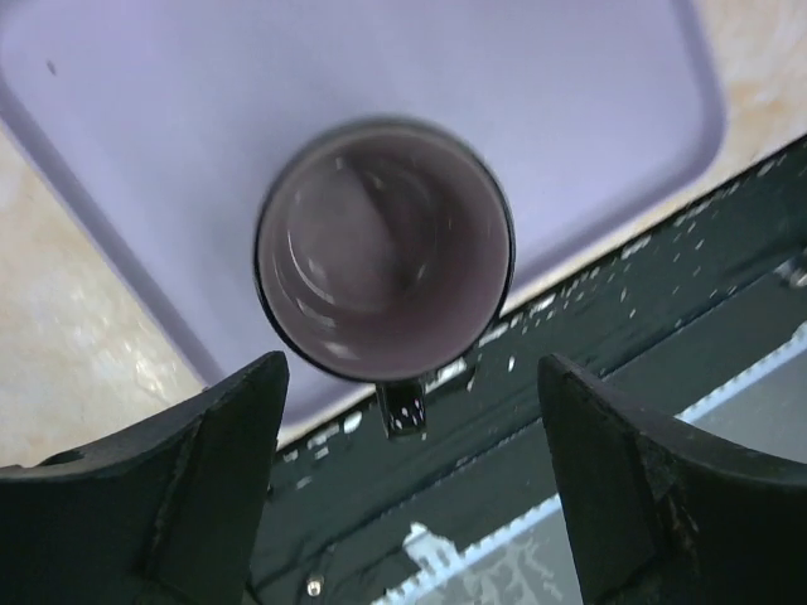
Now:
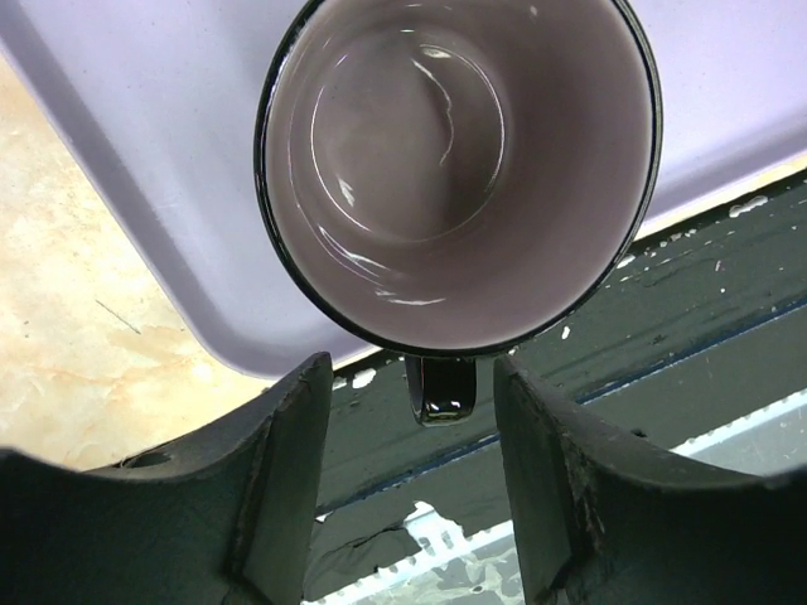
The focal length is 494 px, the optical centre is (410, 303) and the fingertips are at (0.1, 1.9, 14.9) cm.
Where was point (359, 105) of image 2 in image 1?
[326, 214]
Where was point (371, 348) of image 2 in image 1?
[353, 394]
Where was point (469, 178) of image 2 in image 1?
[412, 257]
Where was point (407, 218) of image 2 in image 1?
[369, 292]
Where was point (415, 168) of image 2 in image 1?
[372, 253]
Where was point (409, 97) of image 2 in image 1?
[361, 204]
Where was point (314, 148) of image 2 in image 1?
[292, 247]
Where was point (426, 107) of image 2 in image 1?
[375, 209]
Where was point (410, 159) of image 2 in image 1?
[367, 247]
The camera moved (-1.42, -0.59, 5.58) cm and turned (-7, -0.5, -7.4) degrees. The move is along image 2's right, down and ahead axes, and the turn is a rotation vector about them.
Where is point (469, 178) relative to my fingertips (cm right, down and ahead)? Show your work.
In image 1: (412, 257)
Lens distortion: small
With the camera's turn undone = (412, 257) rotated by (7, 0.5, 7.4) degrees = (426, 196)
Shift in x = 426 - 469 = -43 px
Pixels from centre = 426 - 410 = 16 px
Depth = (focal length * move right - pixels from centre * move ahead) / shift = (494 * (-1.42) - 16 * 5.58) / (-43) = (-701.48 - 89.28) / (-43) = -790.76 / (-43) = 18.4 cm
Right of the camera = (x - centre x) * depth / focal length = (469 - 410) * 18.4 / 494 = 2.2 cm
Down from the camera = (y - centre y) * depth / focal length = (178 - 303) * 18.4 / 494 = -4.7 cm
From the fingertips = (right, down, depth) - fingertips = (2.2, -4.7, 18.4) - (0.1, 1.9, 14.9) = (2.1, -6.6, 3.5) cm
Would closing now pinch that exact spot? no
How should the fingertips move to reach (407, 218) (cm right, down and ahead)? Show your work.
In image 1: (369, 292)
Lens distortion: small
With the camera's turn undone = (369, 292) rotated by (7, 0.5, 7.4) degrees = (379, 226)
Shift in x = 379 - 407 = -28 px
Pixels from centre = 379 - 410 = -31 px
Depth = (focal length * move right - pixels from centre * move ahead) / shift = (494 * (-1.42) - (-31) * 5.58) / (-28) = (-701.48 - (-172.98)) / (-28) = -528.5 / (-28) = 18.9 cm
Right of the camera = (x - centre x) * depth / focal length = (407 - 410) * 18.9 / 494 = -0.1 cm
Down from the camera = (y - centre y) * depth / focal length = (218 - 303) * 18.9 / 494 = -3.3 cm
From the fingertips = (right, down, depth) - fingertips = (-0.1, -3.3, 18.9) - (0.1, 1.9, 14.9) = (-0.2, -5.2, 4.0) cm
Would closing now pinch that exact spot? no
